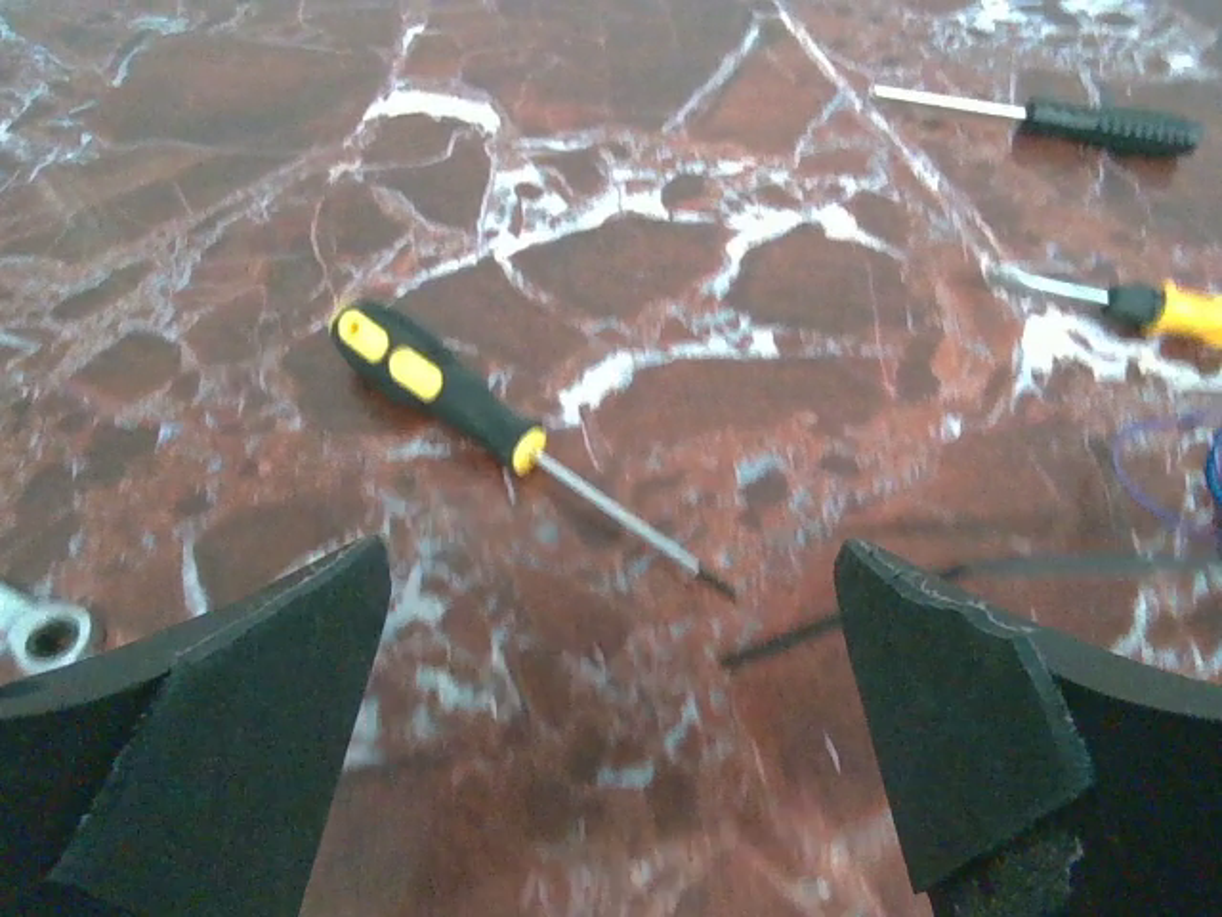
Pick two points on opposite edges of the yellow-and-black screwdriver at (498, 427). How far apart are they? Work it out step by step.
Real size: about 15.4 cm
Edges: (337, 314), (734, 592)
Apparent size = sqrt((734 - 337)^2 + (592 - 314)^2) = 485 px
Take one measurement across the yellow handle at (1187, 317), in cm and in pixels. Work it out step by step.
Real size: about 1.6 cm
Edges: (1184, 335), (1194, 290)
Apparent size = sqrt((1194 - 1184)^2 + (335 - 290)^2) = 46 px
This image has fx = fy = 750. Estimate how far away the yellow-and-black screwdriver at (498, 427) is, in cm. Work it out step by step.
Depth = focal length * real size / apparent size = 750 * 15.4 / 485 = 23.8 cm
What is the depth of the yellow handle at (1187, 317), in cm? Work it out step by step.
Depth = focal length * real size / apparent size = 750 * 1.6 / 46 = 26.1 cm
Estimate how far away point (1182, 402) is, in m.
0.261
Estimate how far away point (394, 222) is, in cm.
30.4
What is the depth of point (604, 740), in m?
0.196
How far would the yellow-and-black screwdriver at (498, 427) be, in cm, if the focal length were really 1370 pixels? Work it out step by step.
Depth = focal length * real size / apparent size = 1370 * 15.4 / 485 = 43.5 cm
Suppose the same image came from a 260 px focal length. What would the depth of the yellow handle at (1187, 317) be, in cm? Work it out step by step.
Depth = focal length * real size / apparent size = 260 * 1.6 / 46 = 9.0 cm
